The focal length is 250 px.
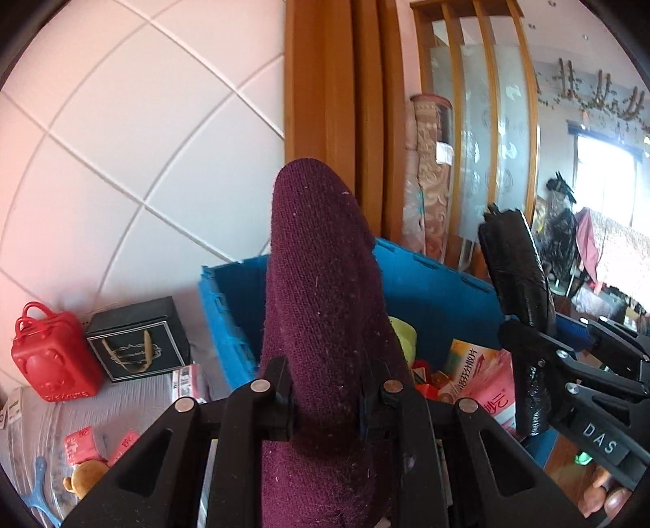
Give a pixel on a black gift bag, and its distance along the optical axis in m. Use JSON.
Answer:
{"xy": [138, 341], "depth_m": 0.467}

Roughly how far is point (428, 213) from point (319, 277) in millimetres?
1025

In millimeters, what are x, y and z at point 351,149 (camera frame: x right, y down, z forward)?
(81, -370, 677)

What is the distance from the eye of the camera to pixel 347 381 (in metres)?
0.08

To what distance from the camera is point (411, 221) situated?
0.94 meters

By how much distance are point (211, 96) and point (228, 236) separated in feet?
1.38

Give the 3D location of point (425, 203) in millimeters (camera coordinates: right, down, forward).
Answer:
(426, -292, 956)

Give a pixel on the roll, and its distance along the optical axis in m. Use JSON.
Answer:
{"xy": [520, 280], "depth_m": 0.125}

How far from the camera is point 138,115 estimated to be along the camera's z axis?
0.43 m

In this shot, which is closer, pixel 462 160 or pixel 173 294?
pixel 173 294

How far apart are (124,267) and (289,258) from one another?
72.3 cm

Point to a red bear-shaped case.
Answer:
[49, 358]

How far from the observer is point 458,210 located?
42.16 inches

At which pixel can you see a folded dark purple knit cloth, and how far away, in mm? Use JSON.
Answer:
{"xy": [321, 309], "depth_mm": 83}

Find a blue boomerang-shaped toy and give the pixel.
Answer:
[41, 496]

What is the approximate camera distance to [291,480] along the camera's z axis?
0.254ft

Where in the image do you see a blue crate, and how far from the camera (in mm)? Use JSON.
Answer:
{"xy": [431, 297], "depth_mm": 442}

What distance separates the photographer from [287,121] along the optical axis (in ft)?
1.96

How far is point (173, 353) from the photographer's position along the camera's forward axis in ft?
1.72

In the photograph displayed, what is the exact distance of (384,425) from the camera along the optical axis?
0.06 m

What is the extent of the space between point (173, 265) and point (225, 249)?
0.547ft

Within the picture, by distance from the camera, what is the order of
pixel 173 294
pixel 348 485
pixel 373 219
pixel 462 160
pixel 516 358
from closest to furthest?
pixel 348 485 → pixel 516 358 → pixel 173 294 → pixel 373 219 → pixel 462 160
